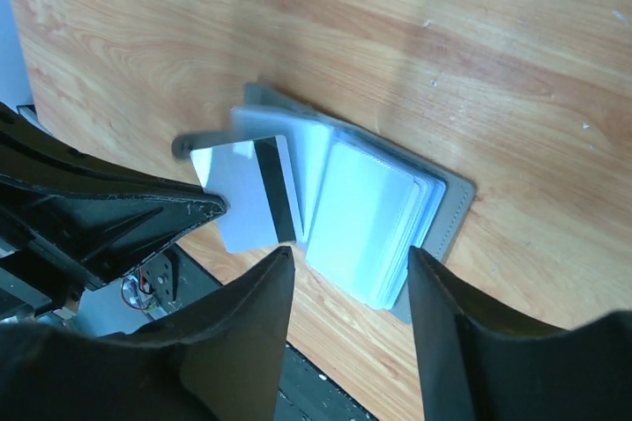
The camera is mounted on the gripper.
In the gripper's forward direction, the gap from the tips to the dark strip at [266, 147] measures 3.4 inches.
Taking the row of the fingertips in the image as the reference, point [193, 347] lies below it.
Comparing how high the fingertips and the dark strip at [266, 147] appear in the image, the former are lower.
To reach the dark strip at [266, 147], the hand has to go left.
